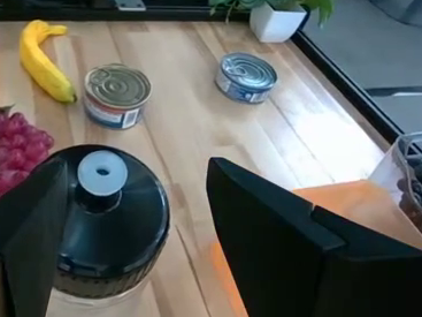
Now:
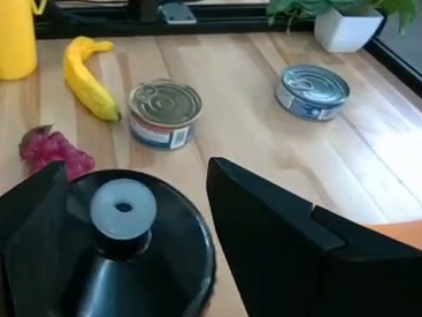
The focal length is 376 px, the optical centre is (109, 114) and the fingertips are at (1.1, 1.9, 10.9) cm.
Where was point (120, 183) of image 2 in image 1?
[100, 154]
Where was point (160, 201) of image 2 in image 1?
[129, 168]
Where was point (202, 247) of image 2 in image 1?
[160, 206]
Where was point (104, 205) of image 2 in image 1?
[88, 170]
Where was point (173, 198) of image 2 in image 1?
[137, 167]
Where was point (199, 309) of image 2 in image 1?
[153, 252]
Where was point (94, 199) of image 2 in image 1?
[80, 166]
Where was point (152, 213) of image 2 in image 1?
[124, 177]
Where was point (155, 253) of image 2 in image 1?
[123, 208]
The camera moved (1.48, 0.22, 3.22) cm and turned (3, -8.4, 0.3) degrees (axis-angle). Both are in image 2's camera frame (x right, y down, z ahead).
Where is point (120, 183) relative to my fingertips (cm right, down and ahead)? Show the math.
Match in image 1: (100, 154)
Lens distortion: small
Corrected for the turn = (100, 154) rotated by (-3, 8.4, -0.3) degrees = (156, 174)
Shift in x = 156 - 120 = 36 px
Pixels from centre = 156 - 109 = 47 px
Depth = (focal length * move right - pixels from centre * move ahead) / shift = (376 * 1.48 - 47 * 3.22) / 36 = (556.48 - 151.34) / 36 = 405.14 / 36 = 11.3 cm
Right of the camera = (x - centre x) * depth / focal length = (120 - 109) * 11.3 / 376 = 0.3 cm
Down from the camera = (y - centre y) * depth / focal length = (183 - 114) * 11.3 / 376 = 2.1 cm
Offset = (right, down, depth) - fingertips = (0.3, 2.1, 11.3) - (1.1, 1.9, 10.9) = (-0.8, 0.2, 0.4) cm
Between the fingers? yes
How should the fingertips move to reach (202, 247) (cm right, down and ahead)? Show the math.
Match in image 1: (160, 206)
Lens distortion: small
Corrected for the turn = (160, 206) rotated by (-3, 8.4, -0.3) degrees = (219, 230)
Shift in x = 219 - 202 = 17 px
Pixels from centre = 219 - 109 = 110 px
Depth = (focal length * move right - pixels from centre * move ahead) / shift = (376 * 1.48 - 110 * 3.22) / 17 = (556.48 - 354.2) / 17 = 202.28 / 17 = 11.9 cm
Right of the camera = (x - centre x) * depth / focal length = (202 - 109) * 11.9 / 376 = 2.9 cm
Down from the camera = (y - centre y) * depth / focal length = (247 - 114) * 11.9 / 376 = 4.2 cm
Offset = (right, down, depth) - fingertips = (2.9, 4.2, 11.9) - (1.1, 1.9, 10.9) = (1.8, 2.3, 1.0) cm
Between the fingers? no
